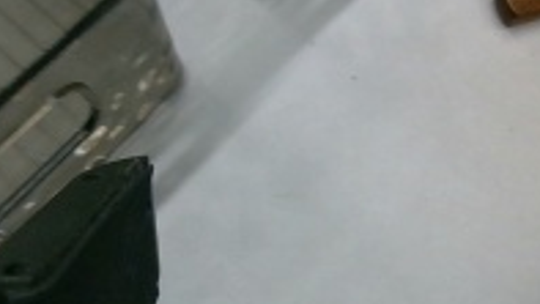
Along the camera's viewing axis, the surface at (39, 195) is 18.5 centimetres out.
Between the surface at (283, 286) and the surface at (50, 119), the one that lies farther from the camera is the surface at (283, 286).
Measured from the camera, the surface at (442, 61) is 21.9 centimetres away.
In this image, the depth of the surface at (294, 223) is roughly 20.6 centimetres.
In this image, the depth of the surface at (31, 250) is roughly 7.2 centimetres.
